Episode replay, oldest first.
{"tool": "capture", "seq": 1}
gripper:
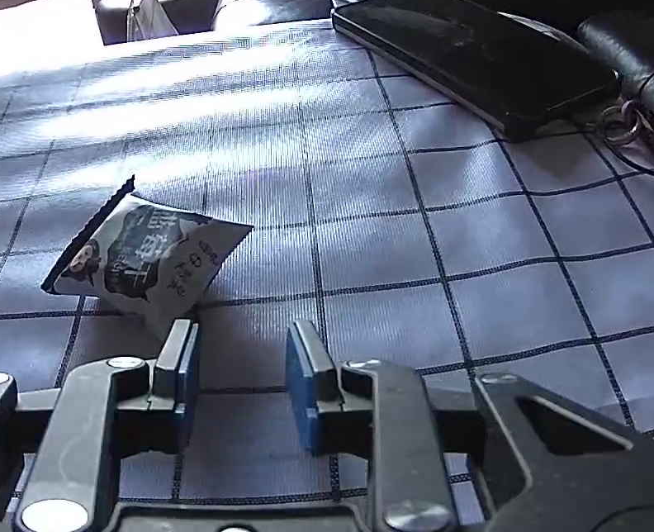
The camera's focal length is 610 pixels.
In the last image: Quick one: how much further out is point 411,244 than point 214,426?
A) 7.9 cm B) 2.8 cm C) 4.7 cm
C
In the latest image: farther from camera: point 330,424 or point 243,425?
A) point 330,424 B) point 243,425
B
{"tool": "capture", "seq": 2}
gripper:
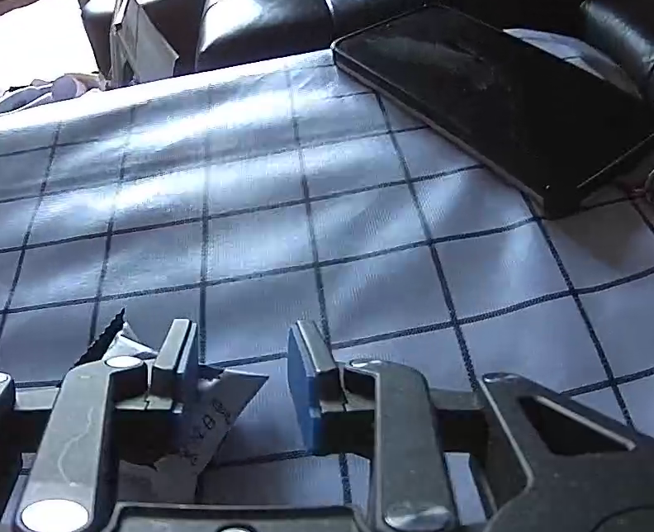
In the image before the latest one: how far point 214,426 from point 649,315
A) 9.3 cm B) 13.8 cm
B
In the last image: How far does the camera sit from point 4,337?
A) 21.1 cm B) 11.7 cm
A
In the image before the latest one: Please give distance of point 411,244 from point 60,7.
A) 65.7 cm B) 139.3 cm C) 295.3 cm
C
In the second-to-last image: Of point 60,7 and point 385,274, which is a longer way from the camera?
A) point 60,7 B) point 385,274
A
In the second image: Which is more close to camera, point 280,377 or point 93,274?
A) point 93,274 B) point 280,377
B
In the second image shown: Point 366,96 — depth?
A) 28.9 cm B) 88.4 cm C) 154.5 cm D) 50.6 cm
A
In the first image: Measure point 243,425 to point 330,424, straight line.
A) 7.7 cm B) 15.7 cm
A
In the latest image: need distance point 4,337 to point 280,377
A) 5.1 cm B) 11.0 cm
B
